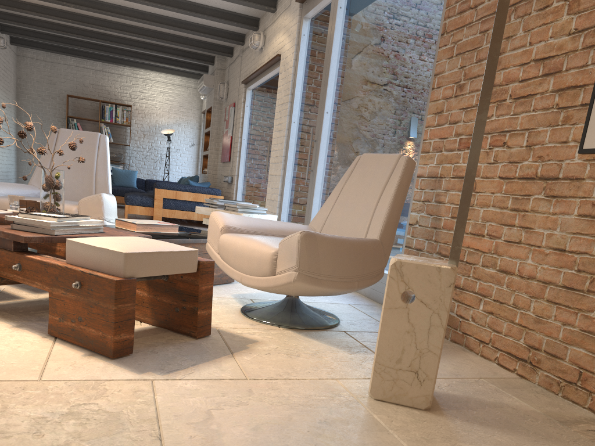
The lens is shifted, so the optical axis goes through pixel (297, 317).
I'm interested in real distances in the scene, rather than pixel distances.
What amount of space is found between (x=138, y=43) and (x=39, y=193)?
6391 millimetres

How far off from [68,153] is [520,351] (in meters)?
3.82

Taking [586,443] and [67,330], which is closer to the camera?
[586,443]

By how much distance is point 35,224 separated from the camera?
2239mm

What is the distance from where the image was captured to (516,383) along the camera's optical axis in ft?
7.33

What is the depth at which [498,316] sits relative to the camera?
248cm

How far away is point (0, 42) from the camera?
878 centimetres

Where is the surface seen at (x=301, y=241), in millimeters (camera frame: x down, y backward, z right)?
(-340, -2280, 17)

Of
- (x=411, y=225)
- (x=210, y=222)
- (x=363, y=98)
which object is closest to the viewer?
(x=210, y=222)

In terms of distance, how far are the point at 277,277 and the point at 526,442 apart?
50.8 inches

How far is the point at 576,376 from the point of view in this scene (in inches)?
80.8

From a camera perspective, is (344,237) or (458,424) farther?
(344,237)

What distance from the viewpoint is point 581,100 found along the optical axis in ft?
6.80

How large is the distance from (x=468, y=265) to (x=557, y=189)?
2.07ft

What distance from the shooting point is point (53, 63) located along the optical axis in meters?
10.9

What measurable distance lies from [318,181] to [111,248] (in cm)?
338

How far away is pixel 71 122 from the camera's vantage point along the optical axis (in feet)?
36.1

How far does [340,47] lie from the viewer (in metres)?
4.67

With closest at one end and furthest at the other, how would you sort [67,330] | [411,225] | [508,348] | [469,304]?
[67,330] → [508,348] → [469,304] → [411,225]

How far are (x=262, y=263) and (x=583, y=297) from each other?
1415 millimetres

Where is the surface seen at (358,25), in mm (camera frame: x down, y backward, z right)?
(-2491, -4318, 522)

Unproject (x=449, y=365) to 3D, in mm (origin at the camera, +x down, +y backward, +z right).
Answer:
(226, -2377, 713)

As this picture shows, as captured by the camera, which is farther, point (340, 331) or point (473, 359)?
point (340, 331)
